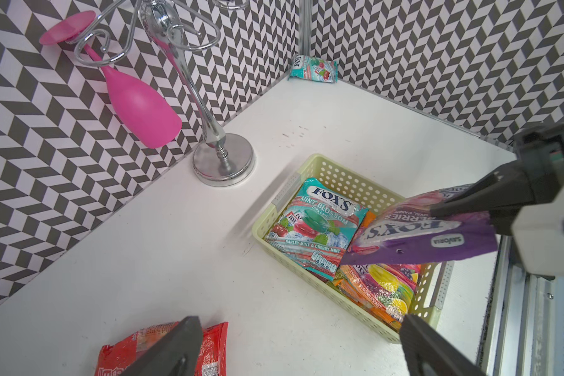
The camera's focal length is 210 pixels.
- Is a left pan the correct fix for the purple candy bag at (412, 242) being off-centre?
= no
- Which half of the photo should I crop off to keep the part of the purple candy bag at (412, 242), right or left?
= left
